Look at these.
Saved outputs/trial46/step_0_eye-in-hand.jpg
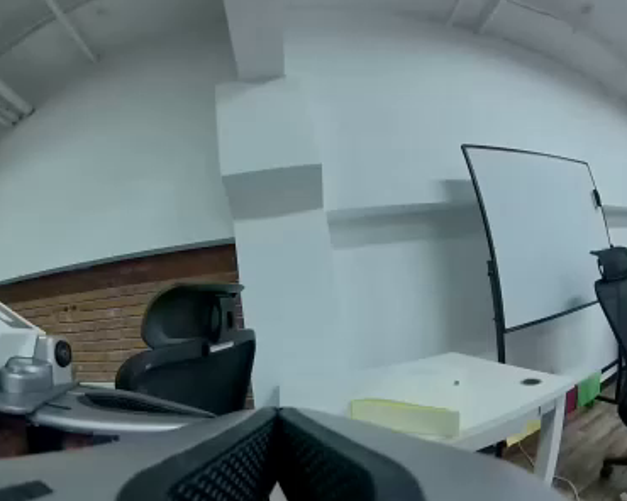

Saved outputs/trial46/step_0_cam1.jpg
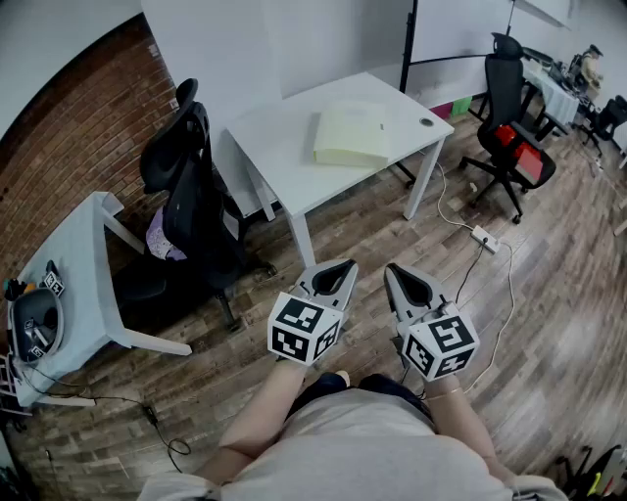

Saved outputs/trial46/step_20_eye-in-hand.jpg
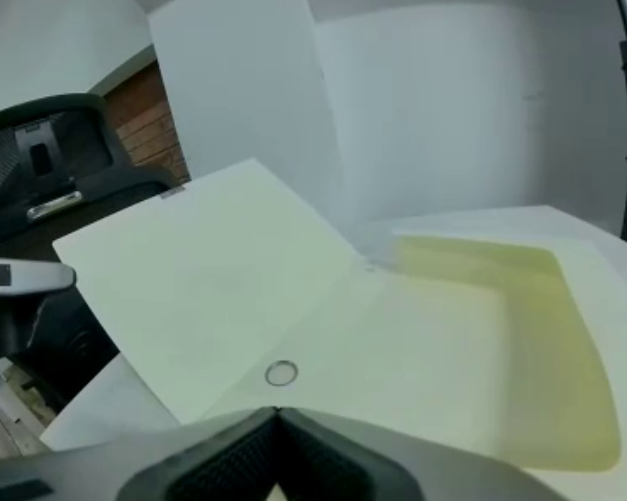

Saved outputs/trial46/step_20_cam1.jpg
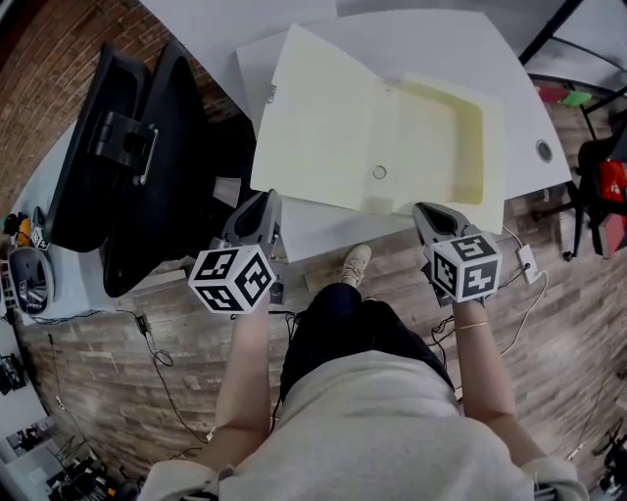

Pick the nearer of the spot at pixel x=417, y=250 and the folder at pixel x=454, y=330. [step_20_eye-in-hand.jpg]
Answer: the folder at pixel x=454, y=330
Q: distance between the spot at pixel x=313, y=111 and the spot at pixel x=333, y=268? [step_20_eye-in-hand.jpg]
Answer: 0.393 m
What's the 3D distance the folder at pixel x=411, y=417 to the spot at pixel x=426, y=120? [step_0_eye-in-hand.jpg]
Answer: 1.475 m
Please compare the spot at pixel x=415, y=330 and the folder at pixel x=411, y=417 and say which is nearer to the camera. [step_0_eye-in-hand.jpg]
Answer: the folder at pixel x=411, y=417
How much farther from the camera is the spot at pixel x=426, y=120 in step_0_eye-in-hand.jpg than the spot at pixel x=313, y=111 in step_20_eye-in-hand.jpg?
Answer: 0.806 m
